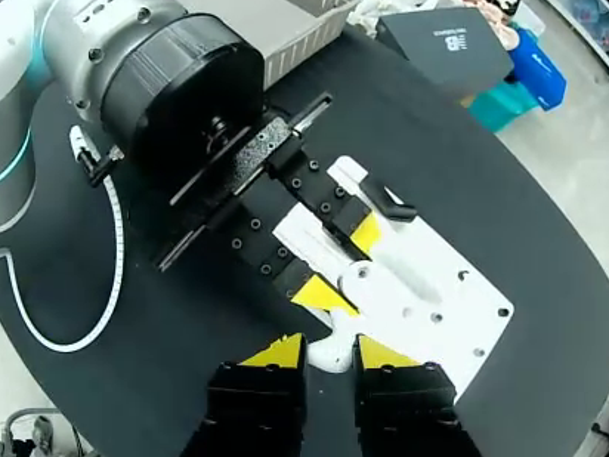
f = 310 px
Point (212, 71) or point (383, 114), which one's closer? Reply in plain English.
It's point (212, 71).
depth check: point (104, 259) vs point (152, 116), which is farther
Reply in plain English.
point (104, 259)
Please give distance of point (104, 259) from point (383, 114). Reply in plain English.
Best guess: 392 millimetres.
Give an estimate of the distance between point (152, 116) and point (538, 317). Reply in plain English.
roughly 483 millimetres
